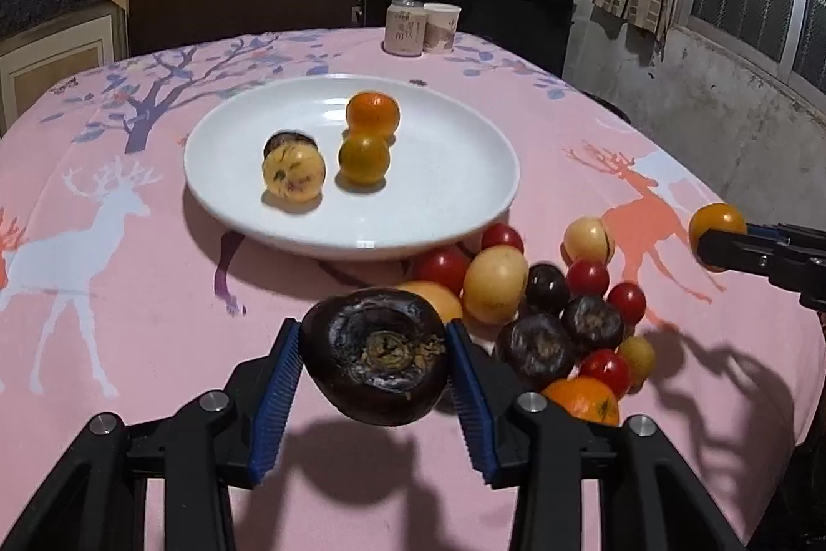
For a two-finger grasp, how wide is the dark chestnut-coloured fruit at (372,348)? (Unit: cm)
4.1

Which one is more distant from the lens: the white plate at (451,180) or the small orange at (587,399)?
white plate

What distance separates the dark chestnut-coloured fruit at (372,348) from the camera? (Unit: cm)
10.5

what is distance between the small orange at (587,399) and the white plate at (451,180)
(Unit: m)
0.203

